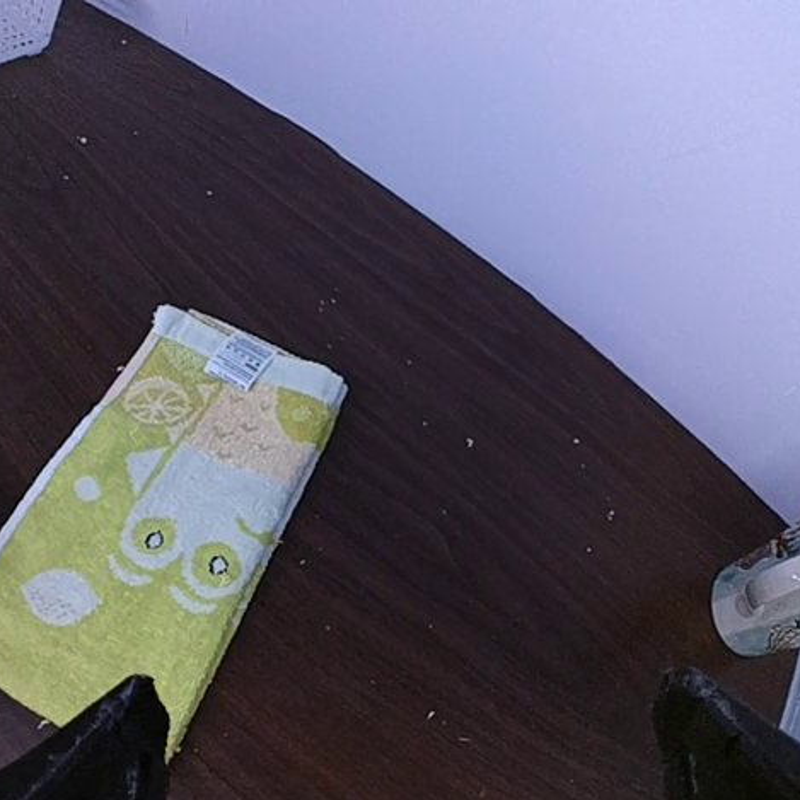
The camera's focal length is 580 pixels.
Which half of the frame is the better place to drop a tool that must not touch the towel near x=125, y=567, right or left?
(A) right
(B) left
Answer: (A)
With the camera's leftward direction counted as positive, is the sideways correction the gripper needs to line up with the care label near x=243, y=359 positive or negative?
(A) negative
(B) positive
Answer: (B)
